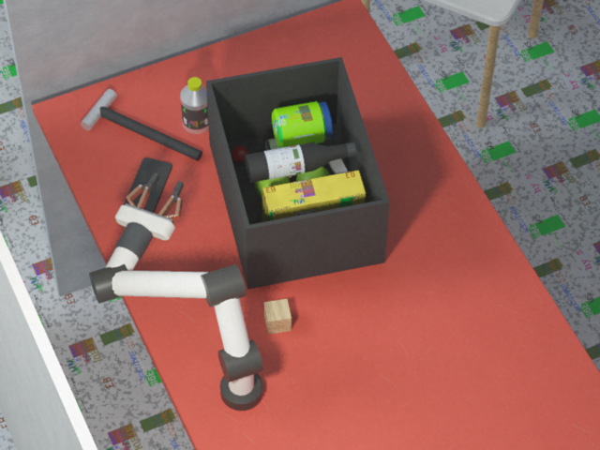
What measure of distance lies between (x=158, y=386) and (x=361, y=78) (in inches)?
40.44

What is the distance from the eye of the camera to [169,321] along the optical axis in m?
3.776

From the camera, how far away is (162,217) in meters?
3.690

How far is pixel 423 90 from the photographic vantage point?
17.145 feet

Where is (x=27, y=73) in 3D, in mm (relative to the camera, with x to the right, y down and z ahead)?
(-613, -341, 4070)

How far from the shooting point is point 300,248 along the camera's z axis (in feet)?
12.291

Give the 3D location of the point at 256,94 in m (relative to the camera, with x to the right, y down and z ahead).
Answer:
(-0.095, -0.284, 3.931)

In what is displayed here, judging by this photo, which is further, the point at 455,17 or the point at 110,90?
the point at 455,17

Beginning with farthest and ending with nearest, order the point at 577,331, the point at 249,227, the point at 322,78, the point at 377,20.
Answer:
the point at 377,20 > the point at 577,331 > the point at 322,78 > the point at 249,227

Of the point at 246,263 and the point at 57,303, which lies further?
the point at 57,303

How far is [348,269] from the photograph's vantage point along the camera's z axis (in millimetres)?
3852

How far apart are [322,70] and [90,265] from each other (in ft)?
3.668

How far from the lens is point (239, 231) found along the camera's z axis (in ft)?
12.364

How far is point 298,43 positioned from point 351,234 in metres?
0.659

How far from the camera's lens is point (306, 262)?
379.1 centimetres

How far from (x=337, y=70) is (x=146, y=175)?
479 mm

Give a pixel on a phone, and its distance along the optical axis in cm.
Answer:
(143, 177), 398.2 cm

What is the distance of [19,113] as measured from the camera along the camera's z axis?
5164mm

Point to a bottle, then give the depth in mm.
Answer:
[194,107], 3988 mm
